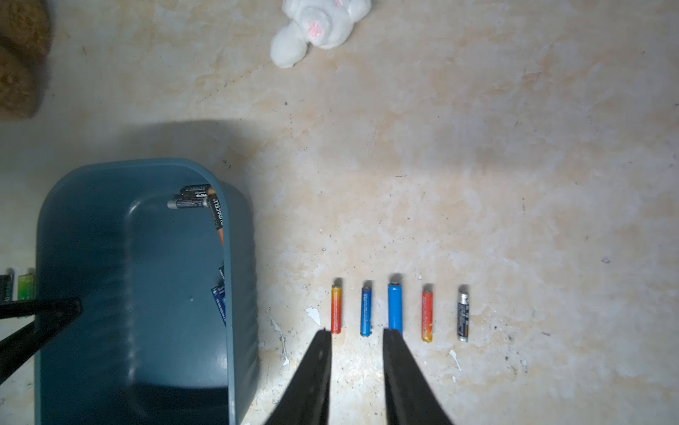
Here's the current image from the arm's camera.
Question: What's the approach distance from the fingertips to the teddy bear at (x=321, y=20) (centimetres)? Answer in a sentence.
Answer: That'd be 21.4 centimeters.

Question: Operator here: in the gripper camera, should I jog up or down to aim at the teddy bear at (x=321, y=20)? Answer in a sentence.
Answer: That's a move up.

Question: how much do we shift the wrist sideways to center the fingers on the teddy bear at (x=321, y=20)
[centimetres] Answer in a sentence.
Answer: My estimate is 2.5 centimeters to the left.

